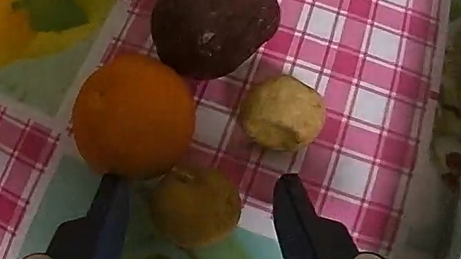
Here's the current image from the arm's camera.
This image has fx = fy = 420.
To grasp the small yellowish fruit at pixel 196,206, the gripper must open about 1 in.
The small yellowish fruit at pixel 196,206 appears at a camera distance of 4 in.
